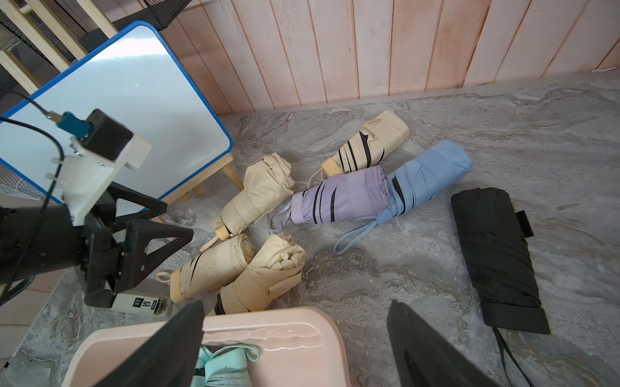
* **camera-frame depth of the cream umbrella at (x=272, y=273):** 0.303 metres
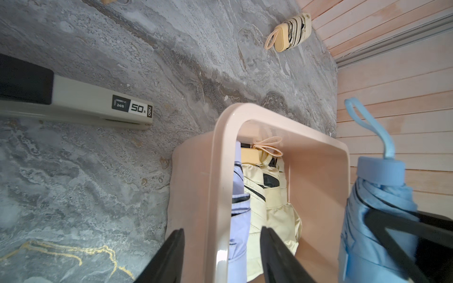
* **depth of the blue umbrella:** 0.150 metres
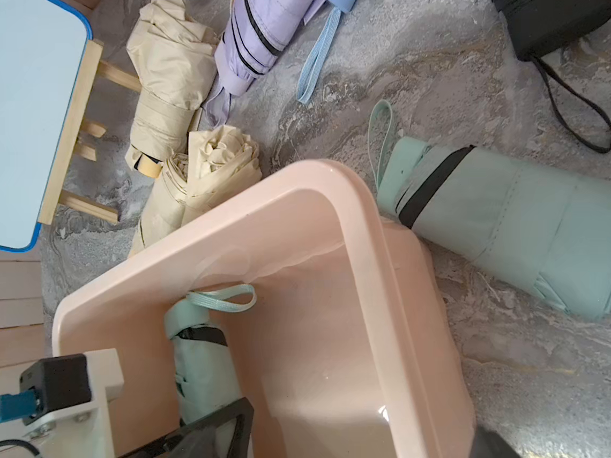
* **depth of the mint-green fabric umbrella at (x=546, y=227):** 0.197 metres
